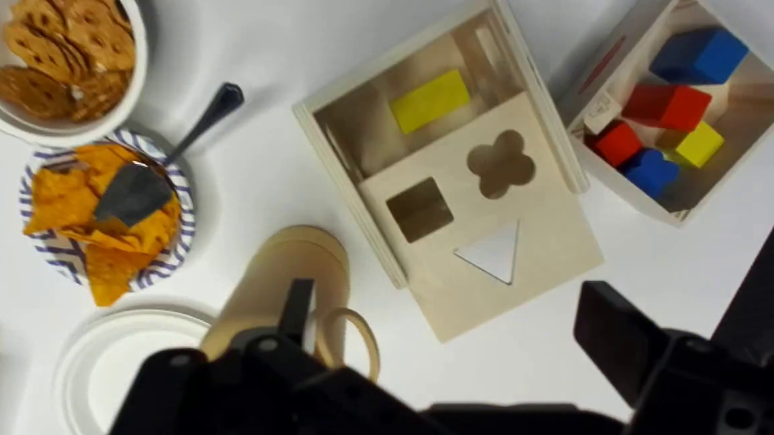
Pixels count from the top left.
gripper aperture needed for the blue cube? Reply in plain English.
1.7in
